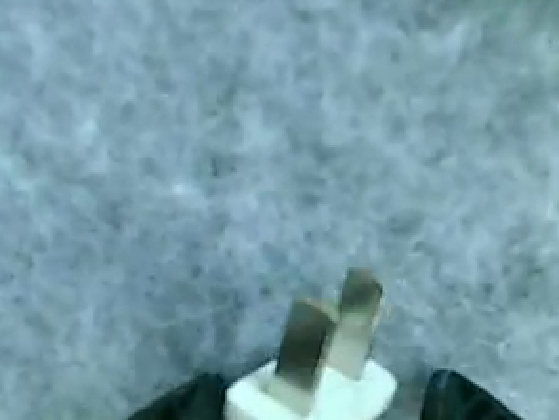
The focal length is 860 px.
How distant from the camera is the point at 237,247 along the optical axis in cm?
11.6

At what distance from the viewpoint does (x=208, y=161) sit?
0.11 metres

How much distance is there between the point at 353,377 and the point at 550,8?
0.05 m

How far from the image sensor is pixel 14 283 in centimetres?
11.6

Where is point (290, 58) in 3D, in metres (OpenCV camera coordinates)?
(0.001, -0.019, 0.109)

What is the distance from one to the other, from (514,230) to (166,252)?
47 mm

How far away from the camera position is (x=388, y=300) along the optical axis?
4.67 inches

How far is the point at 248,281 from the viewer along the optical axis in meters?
0.12

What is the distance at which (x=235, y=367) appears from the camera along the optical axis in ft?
0.40

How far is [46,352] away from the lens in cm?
11.9

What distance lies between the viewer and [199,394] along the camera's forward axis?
11.5 cm

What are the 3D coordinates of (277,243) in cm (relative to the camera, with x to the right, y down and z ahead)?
(0.0, 0.5, 11.6)

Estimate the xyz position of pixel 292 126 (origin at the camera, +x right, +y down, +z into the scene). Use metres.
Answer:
(0.002, -0.011, 0.112)

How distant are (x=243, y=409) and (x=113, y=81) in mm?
44

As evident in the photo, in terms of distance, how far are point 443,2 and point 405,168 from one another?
0.85 inches

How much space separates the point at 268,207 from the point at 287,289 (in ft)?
0.04

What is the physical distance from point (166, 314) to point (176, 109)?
0.03 metres

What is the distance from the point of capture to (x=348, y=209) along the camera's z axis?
0.12 meters
